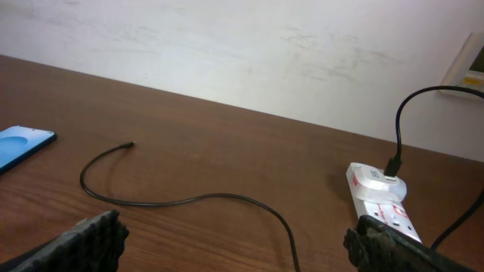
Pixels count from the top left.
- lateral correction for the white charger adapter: Right.
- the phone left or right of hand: Left.
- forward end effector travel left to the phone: 259 mm.
